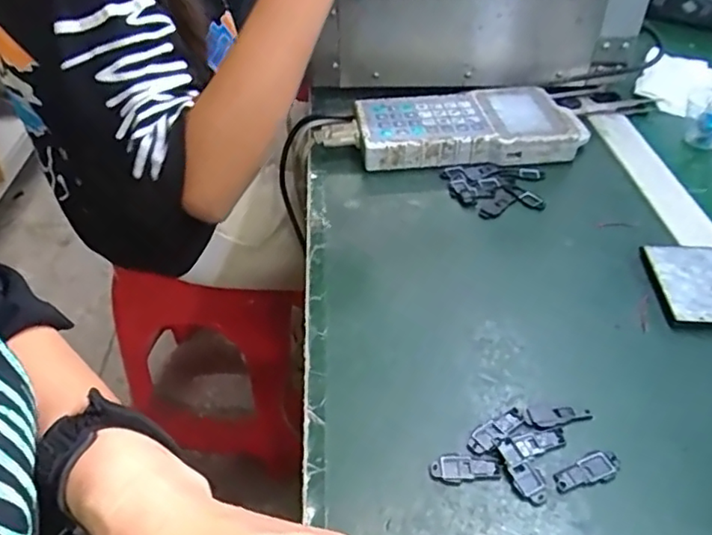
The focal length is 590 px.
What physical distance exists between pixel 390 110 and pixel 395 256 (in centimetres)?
17.1

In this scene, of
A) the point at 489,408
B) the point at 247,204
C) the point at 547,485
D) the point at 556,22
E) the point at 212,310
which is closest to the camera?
the point at 547,485

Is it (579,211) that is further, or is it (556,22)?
(556,22)

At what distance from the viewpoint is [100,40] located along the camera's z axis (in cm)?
52.9

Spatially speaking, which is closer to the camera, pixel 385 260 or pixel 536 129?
pixel 385 260

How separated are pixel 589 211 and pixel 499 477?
0.27m

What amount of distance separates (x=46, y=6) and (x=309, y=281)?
355 millimetres

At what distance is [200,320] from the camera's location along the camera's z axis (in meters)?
0.92

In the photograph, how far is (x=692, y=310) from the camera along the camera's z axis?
40.7 cm

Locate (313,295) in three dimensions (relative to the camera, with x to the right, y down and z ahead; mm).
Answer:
(-31, 21, 433)

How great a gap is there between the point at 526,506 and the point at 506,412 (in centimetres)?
5.8

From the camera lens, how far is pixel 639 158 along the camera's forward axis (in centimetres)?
56.9

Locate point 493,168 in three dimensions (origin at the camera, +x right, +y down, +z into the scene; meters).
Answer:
(0.126, -0.090, 0.539)

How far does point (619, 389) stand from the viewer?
0.36 metres

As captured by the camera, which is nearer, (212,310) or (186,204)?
(186,204)

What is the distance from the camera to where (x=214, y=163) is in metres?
0.54

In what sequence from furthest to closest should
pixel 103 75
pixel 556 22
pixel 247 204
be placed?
pixel 247 204 → pixel 556 22 → pixel 103 75

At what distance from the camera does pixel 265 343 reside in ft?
2.99

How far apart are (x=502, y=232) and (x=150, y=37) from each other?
35.8 cm

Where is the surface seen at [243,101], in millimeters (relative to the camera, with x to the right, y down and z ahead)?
(-101, -149, 533)

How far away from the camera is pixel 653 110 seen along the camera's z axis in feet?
2.04

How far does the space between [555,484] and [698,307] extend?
181 mm

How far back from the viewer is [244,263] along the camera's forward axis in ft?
2.61
